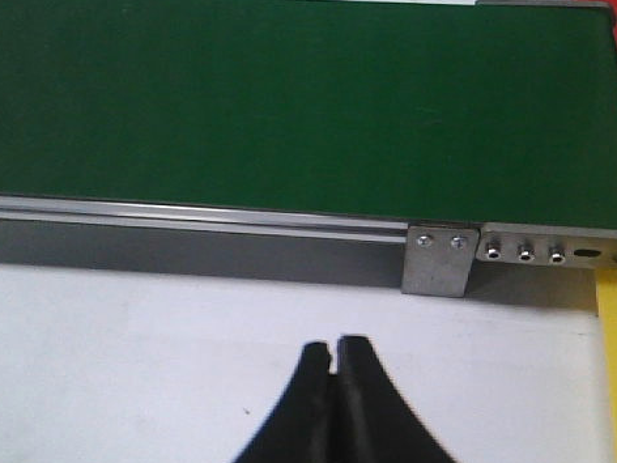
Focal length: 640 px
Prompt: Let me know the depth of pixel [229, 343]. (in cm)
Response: 33.9 centimetres.

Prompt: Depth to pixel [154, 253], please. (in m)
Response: I'd estimate 0.346 metres.

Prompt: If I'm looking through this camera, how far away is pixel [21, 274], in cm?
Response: Close to 36.9 centimetres.

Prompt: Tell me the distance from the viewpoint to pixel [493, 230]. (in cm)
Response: Approximately 28.0 centimetres.

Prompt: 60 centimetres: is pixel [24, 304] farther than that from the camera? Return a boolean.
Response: False

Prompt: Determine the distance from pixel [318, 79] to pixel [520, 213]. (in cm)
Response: The distance is about 12.8 centimetres.

